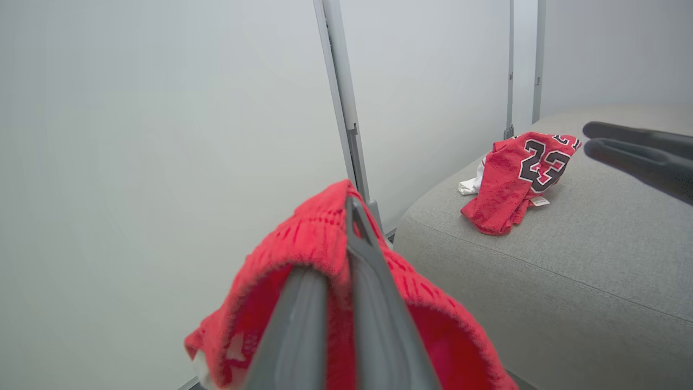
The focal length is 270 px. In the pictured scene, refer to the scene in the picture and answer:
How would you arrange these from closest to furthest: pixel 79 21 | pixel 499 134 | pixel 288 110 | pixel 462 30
pixel 79 21
pixel 288 110
pixel 462 30
pixel 499 134

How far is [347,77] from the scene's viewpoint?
2.361 ft

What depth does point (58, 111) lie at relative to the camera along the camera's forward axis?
1.263 feet

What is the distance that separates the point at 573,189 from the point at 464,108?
2.452ft

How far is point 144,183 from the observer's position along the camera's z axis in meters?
0.477

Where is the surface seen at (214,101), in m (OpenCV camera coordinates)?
(-0.263, -0.171, 0.525)

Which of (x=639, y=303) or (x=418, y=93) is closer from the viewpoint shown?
(x=639, y=303)

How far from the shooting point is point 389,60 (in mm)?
799

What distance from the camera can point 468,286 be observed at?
45.2 cm

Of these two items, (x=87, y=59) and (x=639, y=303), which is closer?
(x=639, y=303)

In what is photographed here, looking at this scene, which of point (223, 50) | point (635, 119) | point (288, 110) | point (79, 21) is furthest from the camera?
point (635, 119)

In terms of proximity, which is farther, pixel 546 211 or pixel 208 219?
pixel 208 219

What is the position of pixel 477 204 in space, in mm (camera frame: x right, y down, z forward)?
(224, 30, 448)

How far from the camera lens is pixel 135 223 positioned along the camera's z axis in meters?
0.479

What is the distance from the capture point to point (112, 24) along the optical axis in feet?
1.327

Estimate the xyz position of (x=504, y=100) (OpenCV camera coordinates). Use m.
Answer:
(0.819, -0.447, 1.353)

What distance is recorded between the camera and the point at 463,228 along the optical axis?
480 mm

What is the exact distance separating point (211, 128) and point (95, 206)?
23.7 cm

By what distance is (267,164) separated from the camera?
624 millimetres

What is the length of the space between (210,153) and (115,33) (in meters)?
0.242

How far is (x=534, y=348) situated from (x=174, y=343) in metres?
0.690

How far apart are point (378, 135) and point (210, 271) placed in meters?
0.594

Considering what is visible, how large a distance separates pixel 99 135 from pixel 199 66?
0.207 metres
